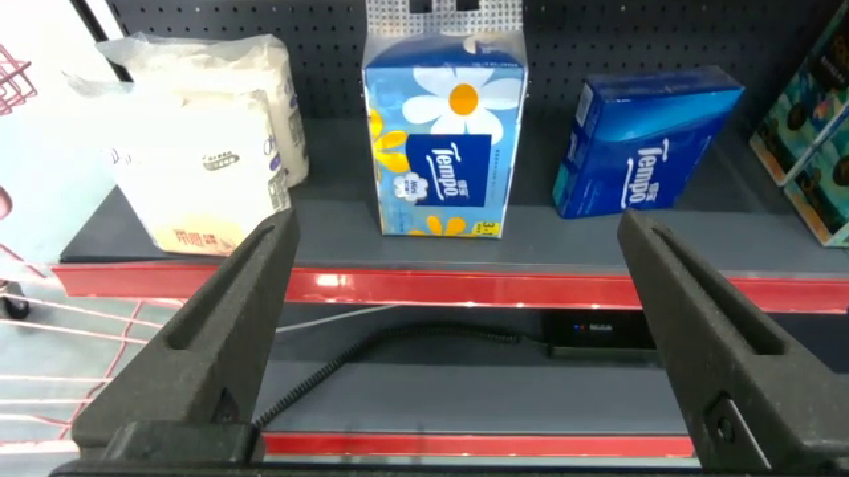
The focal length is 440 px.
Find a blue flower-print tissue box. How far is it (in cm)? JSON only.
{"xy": [443, 77], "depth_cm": 35.2}
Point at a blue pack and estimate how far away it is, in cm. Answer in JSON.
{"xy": [650, 117], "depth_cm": 41.5}
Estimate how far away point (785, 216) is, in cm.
51.8
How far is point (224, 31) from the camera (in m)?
0.568
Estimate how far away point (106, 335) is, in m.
0.906
